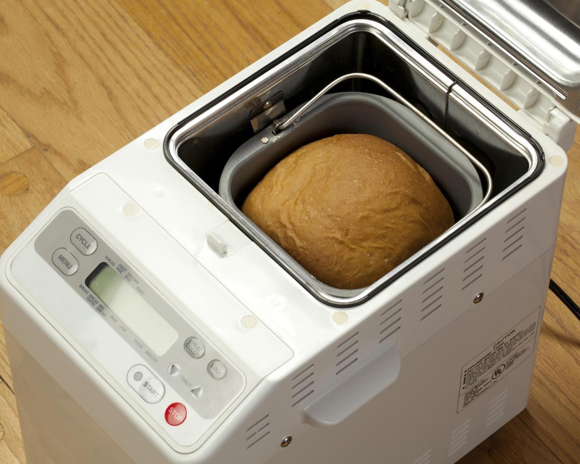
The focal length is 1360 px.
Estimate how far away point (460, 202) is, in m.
0.858
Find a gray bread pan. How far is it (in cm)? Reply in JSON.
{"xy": [355, 122], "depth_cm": 88.9}
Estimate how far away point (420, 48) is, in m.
0.851
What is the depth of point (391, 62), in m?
0.871
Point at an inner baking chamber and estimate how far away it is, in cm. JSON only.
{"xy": [305, 81], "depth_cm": 87.3}
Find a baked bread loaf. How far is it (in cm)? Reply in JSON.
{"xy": [350, 208], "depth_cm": 80.5}
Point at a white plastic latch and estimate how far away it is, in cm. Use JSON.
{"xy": [560, 128], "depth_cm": 82.5}
